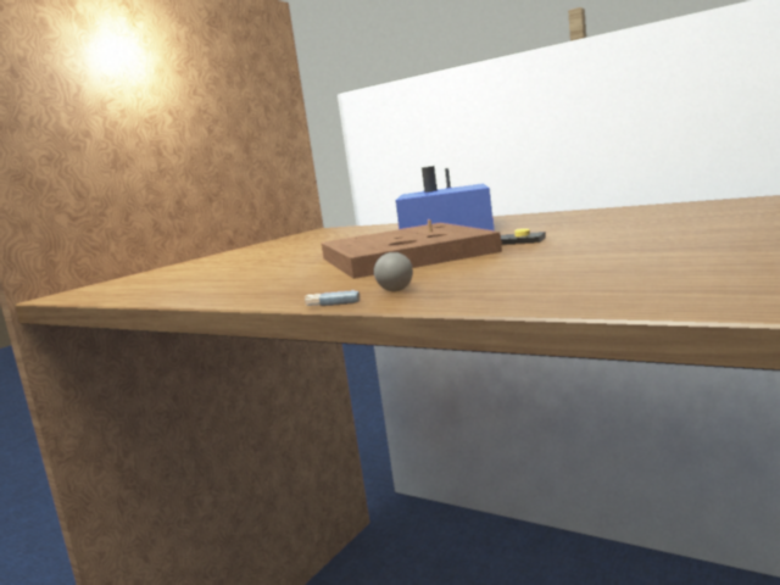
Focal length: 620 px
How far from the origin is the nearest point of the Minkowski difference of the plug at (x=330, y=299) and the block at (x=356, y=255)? 12.1 centimetres.
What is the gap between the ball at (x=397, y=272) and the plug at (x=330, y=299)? 2.5 centimetres.
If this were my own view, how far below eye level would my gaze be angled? 12°.
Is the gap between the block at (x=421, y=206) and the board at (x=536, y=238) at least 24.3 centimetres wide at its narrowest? Nope.
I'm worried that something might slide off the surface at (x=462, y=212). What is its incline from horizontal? 90°.
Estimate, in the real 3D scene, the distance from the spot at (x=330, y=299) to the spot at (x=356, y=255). 15.1 centimetres.
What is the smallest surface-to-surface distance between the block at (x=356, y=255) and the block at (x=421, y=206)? 0.8 centimetres.
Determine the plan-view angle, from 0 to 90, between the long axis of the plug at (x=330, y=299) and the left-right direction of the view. 12°.
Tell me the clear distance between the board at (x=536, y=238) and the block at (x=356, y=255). 1.6 centimetres.
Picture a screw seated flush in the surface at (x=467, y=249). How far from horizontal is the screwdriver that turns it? 0°.
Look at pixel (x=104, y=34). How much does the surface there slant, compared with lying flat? 90°.
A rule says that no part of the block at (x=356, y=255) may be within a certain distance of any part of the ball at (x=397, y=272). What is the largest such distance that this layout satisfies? 9.3 centimetres.
